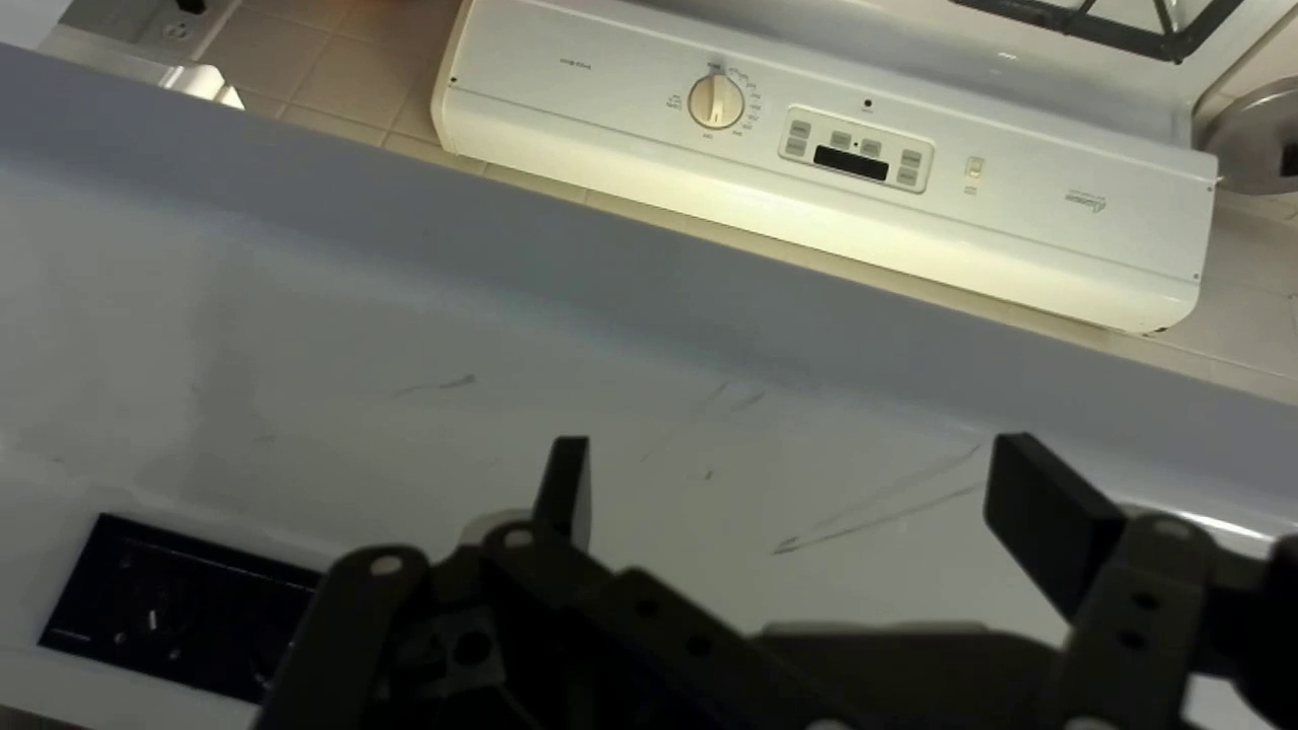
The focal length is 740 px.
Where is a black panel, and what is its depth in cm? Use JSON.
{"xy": [182, 607], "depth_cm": 28.2}
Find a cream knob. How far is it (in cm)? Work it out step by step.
Location: (717, 100)
Endpoints: (696, 82), (736, 122)
Size in the image = sqrt((736 - 696)^2 + (122 - 82)^2) = 57 px
Physical size ≈ 5.7 cm
Distance = focal length * physical size / size in the image = 740 * 5.7 / 57 = 74.0 cm
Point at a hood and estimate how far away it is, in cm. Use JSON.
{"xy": [355, 325], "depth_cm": 20.1}
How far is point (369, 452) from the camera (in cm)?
24.3
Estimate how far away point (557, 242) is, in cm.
19.8
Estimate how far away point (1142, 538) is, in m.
0.11
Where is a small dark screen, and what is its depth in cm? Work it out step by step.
Location: (849, 163)
Endpoints: (814, 153), (886, 173)
Size in the image = sqrt((886 - 814)^2 + (173 - 153)^2) = 75 px
Physical size ≈ 7.3 cm
Distance = focal length * physical size / size in the image = 740 * 7.3 / 75 = 72.0 cm
